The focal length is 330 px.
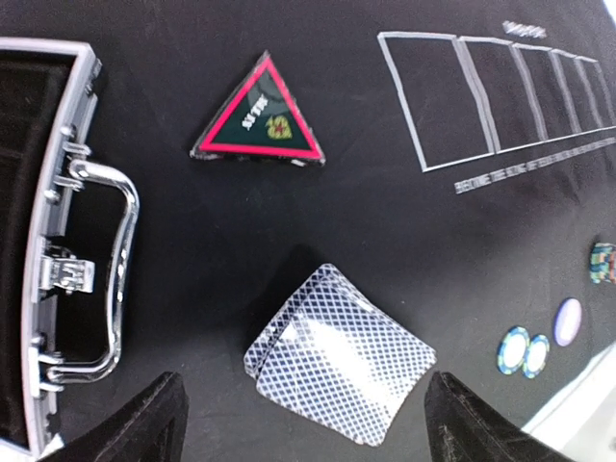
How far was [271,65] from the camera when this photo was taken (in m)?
0.157

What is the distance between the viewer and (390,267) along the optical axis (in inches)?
7.23

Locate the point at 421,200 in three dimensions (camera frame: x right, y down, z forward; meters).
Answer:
(0.070, -0.016, 0.190)

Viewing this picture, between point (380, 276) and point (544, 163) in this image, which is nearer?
point (380, 276)

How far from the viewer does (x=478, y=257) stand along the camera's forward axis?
20.3cm

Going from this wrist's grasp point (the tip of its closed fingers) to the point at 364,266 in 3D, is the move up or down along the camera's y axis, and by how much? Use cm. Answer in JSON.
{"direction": "up", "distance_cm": 3.0}

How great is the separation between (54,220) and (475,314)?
0.838 feet

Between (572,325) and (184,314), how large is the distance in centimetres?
34.2

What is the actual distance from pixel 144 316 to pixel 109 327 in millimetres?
20

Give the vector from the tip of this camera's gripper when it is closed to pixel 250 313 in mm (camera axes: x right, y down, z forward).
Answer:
(-28, -8, 67)

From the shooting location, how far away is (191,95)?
6.05 inches

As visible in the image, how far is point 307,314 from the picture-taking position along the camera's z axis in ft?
0.484

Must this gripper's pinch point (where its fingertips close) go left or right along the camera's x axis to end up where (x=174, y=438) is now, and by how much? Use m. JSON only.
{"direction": "left", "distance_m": 0.041}

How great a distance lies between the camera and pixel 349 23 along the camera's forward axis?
180 millimetres

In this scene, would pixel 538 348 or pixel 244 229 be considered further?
pixel 538 348

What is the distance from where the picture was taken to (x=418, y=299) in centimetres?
18.9

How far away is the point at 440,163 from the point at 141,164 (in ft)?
0.571

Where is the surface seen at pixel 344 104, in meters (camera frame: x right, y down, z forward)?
(0.022, -0.070, 0.177)

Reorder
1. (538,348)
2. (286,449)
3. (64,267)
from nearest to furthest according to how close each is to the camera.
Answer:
1. (64,267)
2. (286,449)
3. (538,348)

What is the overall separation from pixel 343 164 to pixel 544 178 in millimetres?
191

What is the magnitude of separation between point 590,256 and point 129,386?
1.350 feet

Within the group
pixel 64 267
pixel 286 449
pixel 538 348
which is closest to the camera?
pixel 64 267

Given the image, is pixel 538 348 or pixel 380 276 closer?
pixel 380 276

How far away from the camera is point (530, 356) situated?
22.2 cm

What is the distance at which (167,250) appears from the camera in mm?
150

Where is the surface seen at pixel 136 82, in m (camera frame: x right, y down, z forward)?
(-0.089, -0.076, 0.145)

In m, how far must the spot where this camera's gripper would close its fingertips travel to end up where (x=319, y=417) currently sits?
0.061
